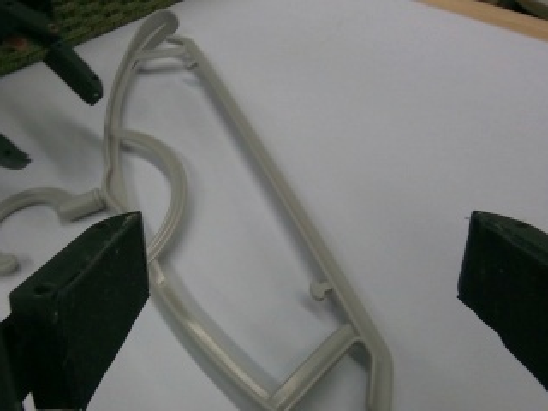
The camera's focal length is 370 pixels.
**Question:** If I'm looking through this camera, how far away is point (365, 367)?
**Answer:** About 169 millimetres.

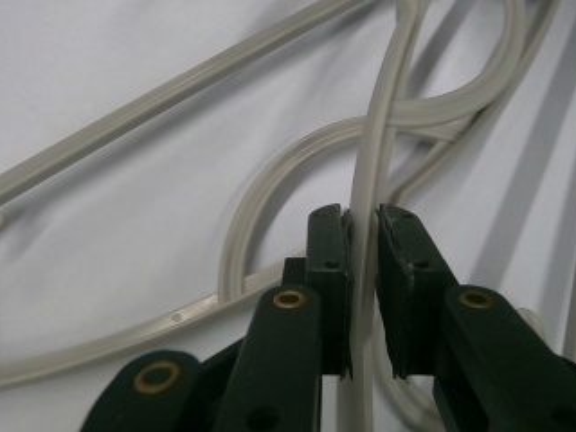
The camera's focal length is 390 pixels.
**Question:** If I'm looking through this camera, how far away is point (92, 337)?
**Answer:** About 151 millimetres.

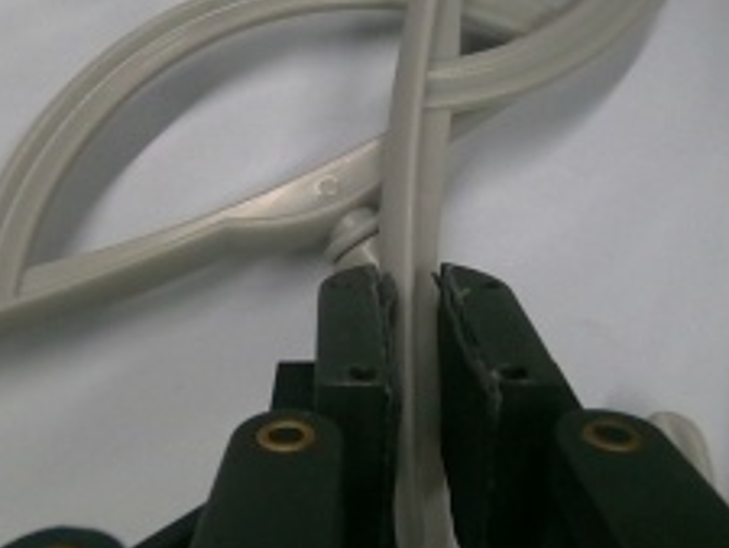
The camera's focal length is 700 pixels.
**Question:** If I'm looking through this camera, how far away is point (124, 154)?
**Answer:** About 127 millimetres.

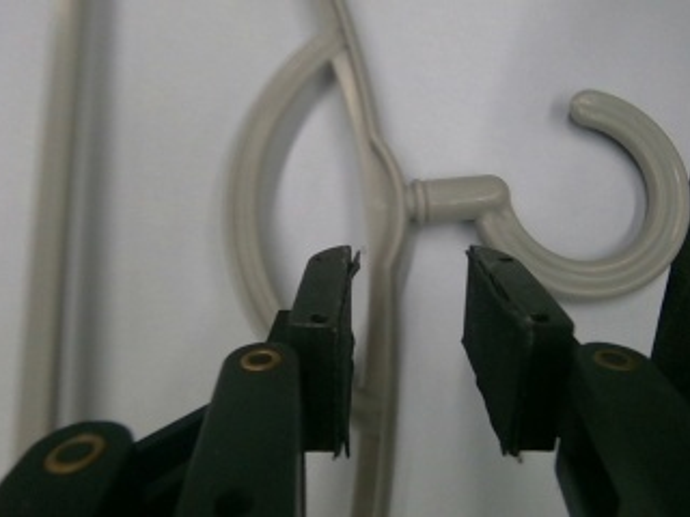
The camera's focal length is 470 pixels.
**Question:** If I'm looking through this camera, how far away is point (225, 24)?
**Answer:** About 156 millimetres.

